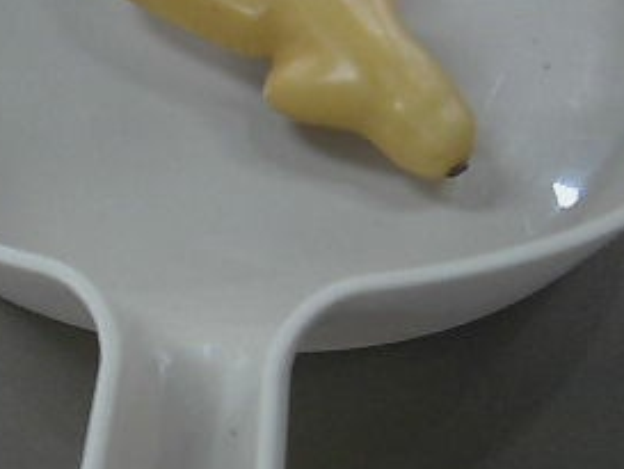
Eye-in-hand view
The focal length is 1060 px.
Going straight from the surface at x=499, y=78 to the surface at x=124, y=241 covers 9.8 cm.
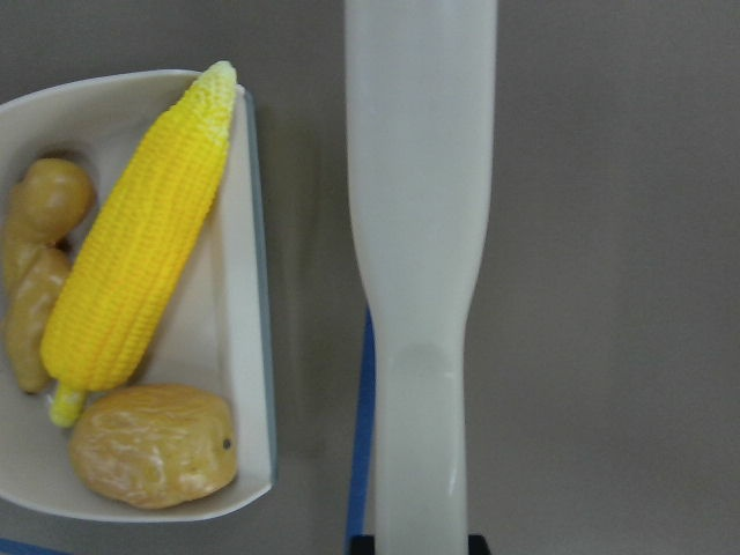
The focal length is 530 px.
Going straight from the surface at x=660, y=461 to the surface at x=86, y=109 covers 34.6 cm.
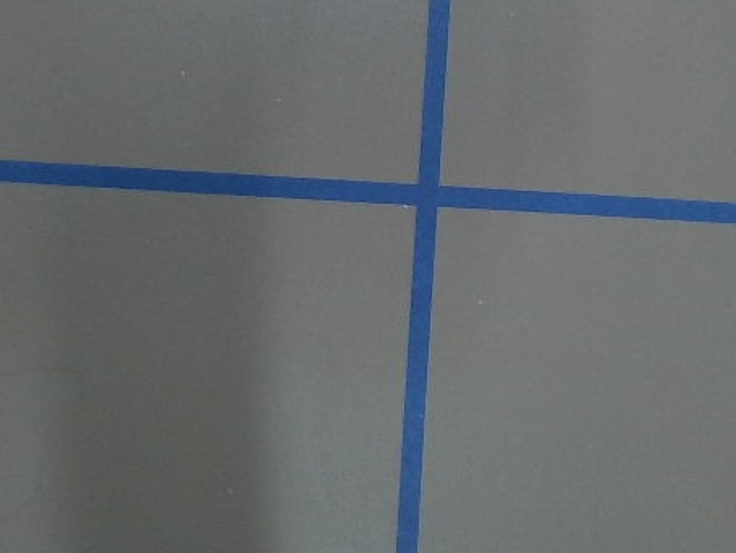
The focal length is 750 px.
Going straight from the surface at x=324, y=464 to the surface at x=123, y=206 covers 15.0 cm.
